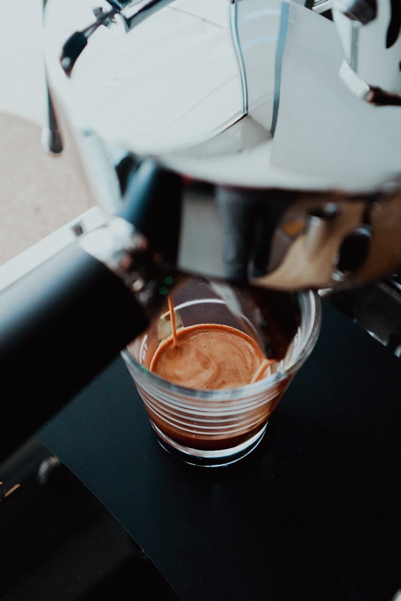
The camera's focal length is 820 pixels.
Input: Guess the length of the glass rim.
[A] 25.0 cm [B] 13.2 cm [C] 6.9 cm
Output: C
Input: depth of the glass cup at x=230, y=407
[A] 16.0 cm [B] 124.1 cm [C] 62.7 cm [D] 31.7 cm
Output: D
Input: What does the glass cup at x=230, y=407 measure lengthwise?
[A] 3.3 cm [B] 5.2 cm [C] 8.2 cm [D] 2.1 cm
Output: C
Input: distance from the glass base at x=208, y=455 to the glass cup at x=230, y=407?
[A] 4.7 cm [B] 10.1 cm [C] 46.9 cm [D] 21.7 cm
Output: A
